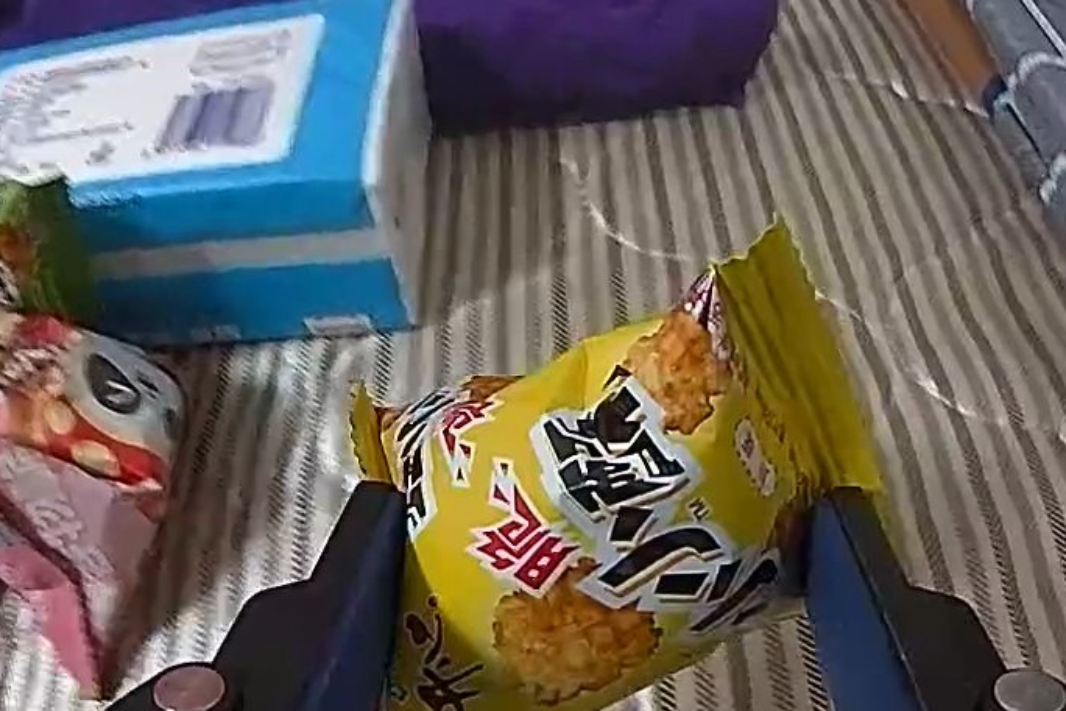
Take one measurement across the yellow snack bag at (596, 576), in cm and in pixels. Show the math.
True size ≈ 3.8 cm
Opposite edges: (517, 377), (640, 686)
Size in the image = √((640 - 517)² + (686 - 377)²) = 333 px
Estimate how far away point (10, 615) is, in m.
0.19
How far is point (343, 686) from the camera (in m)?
0.08
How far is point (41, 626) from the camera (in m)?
0.18
